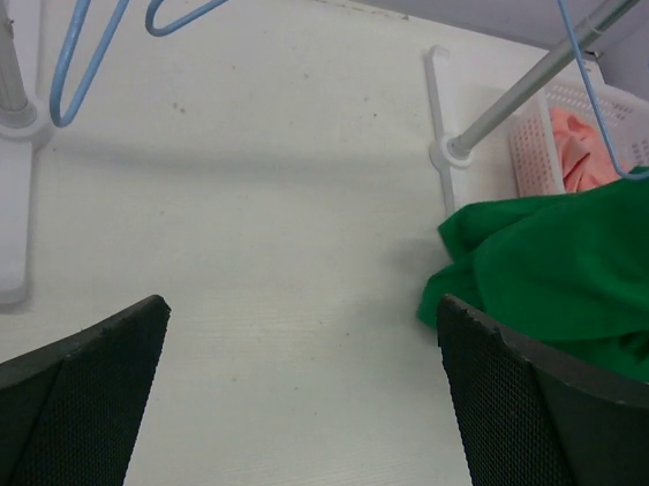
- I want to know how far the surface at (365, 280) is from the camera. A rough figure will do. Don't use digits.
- Fifty-four centimetres
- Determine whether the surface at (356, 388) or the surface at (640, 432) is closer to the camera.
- The surface at (640, 432)
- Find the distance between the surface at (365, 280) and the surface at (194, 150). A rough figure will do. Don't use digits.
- Twenty-five centimetres
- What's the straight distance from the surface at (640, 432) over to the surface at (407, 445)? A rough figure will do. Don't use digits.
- Forty-seven centimetres
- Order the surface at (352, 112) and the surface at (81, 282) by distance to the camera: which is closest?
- The surface at (81, 282)
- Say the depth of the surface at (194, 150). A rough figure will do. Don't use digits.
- Fifty-two centimetres
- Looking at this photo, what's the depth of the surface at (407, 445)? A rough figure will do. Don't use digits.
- Forty-nine centimetres
